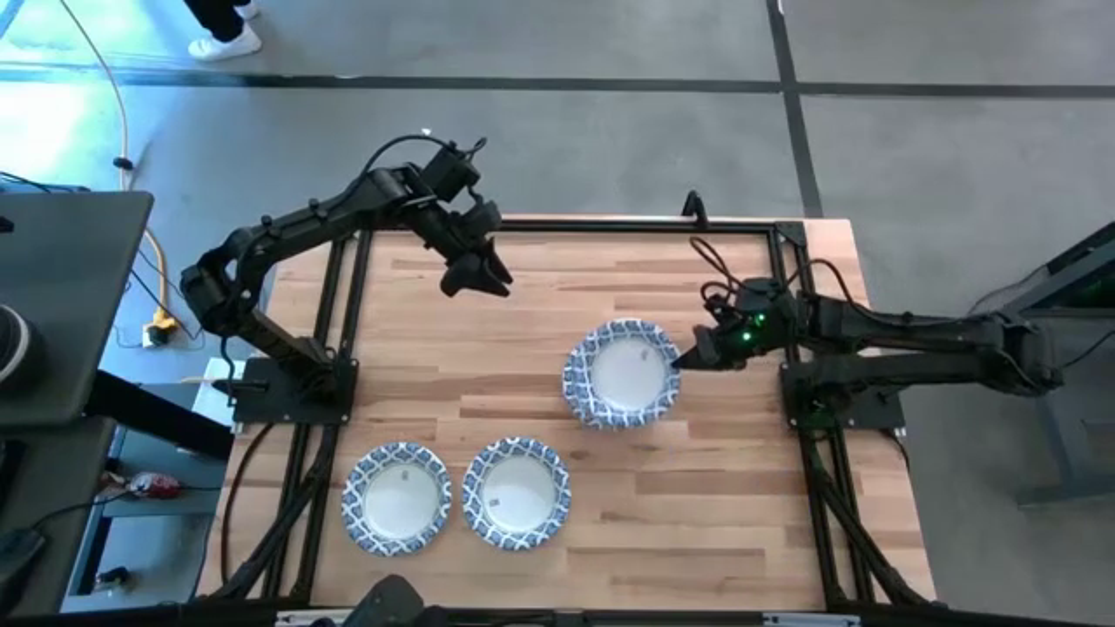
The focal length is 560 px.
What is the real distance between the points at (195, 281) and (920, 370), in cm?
100.1
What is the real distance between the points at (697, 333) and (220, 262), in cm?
65.4
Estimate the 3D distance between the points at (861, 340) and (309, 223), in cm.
74.9
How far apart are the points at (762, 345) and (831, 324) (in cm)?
10.3
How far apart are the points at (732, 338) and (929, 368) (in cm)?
28.2
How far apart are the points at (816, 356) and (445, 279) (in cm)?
63.0
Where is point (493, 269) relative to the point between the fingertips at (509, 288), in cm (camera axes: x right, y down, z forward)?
-2.6, -3.2, 1.0
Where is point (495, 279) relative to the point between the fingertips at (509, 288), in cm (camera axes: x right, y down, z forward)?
-1.8, -1.1, -4.1
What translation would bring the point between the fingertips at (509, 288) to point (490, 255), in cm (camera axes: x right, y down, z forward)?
-3.1, -5.3, 0.0
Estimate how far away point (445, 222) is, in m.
0.816
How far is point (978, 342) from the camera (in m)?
0.705
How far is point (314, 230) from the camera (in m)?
0.700
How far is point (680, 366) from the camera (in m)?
0.911
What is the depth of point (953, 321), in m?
0.727
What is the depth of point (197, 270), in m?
0.696
